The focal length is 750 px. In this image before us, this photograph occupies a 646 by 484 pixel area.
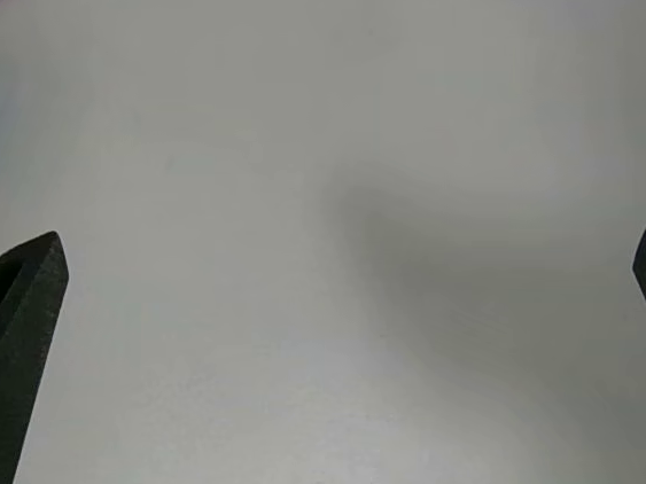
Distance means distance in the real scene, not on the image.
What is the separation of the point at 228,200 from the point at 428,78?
0.258 ft

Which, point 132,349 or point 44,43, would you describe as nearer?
point 132,349

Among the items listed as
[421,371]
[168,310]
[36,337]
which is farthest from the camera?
[168,310]

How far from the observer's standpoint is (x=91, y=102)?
277 millimetres

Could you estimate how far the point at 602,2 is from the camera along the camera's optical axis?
24.3 cm

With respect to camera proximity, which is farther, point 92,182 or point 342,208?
point 92,182

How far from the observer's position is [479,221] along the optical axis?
0.792 feet

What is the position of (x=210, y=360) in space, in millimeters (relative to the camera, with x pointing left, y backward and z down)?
(39, -254, 41)

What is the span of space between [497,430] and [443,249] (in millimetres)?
59

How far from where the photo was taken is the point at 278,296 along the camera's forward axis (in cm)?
25.2

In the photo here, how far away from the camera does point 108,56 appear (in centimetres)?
27.8

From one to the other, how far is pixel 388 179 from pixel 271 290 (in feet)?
0.177

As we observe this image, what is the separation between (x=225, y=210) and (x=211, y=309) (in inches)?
1.36

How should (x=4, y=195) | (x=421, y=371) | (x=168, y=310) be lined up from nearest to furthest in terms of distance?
(x=421, y=371), (x=168, y=310), (x=4, y=195)

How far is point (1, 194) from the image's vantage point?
281 millimetres

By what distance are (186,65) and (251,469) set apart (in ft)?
0.472

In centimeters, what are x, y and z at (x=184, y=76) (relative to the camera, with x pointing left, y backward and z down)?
(5.0, -27.0, -5.9)

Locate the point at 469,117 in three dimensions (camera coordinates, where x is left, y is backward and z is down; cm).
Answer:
(-4.7, -24.7, -4.0)

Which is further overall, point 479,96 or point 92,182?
point 92,182

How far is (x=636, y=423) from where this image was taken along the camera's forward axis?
223 mm

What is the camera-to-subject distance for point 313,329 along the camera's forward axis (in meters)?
0.248

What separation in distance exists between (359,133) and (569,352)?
97 millimetres

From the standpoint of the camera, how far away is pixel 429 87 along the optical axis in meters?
0.251
